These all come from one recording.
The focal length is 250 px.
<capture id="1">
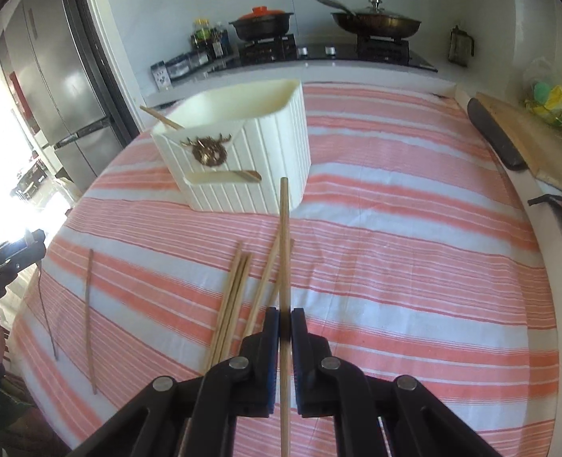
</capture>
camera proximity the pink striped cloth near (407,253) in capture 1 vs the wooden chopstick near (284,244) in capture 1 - the wooden chopstick
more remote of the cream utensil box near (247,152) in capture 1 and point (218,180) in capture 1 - point (218,180) in capture 1
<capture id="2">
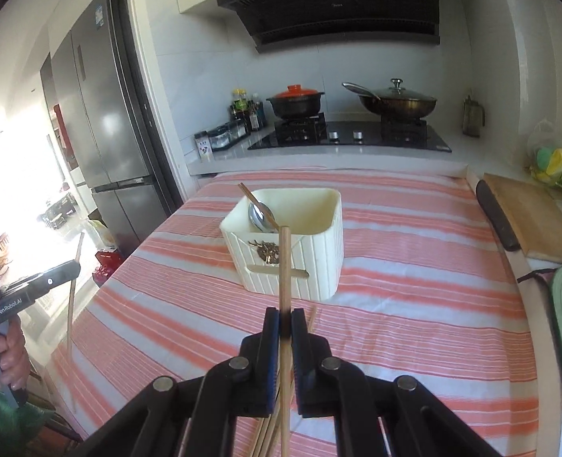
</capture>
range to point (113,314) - 16 in
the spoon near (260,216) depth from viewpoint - 16 in
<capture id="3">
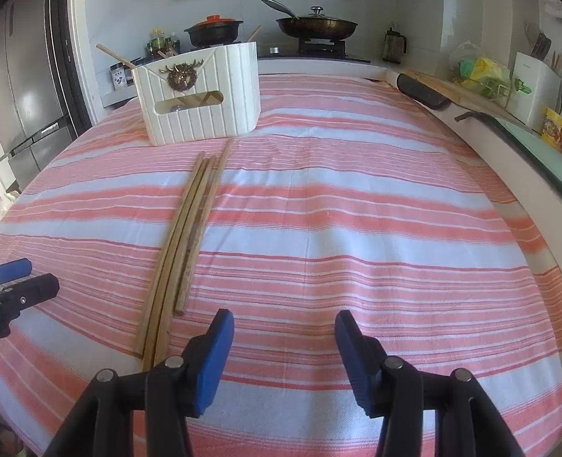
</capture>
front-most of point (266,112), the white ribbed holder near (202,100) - the white ribbed holder near (202,100)
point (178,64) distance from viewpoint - 9 in
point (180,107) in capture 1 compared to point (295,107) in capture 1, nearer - point (295,107) in capture 1
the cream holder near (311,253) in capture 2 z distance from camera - 12 in
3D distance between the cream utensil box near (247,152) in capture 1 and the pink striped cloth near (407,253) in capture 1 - 7 in
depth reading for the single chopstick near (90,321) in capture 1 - 9 in
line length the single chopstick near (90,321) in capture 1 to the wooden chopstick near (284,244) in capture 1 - 11 in
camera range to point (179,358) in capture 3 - 3 in
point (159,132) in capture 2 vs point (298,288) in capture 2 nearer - point (298,288) in capture 2
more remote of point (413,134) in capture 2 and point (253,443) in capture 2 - point (413,134) in capture 2
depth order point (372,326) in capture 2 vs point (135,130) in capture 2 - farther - point (135,130) in capture 2
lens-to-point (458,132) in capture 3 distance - 12 in
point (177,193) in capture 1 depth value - 14 in
